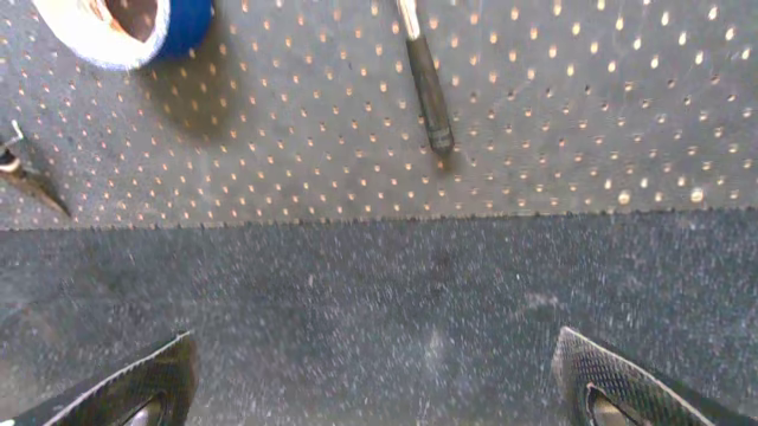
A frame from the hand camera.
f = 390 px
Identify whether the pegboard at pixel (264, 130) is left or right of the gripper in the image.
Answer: Left.
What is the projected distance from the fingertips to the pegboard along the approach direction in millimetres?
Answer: 242 millimetres.
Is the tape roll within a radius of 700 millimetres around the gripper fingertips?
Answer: Yes.
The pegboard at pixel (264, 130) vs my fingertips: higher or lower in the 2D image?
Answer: Higher.
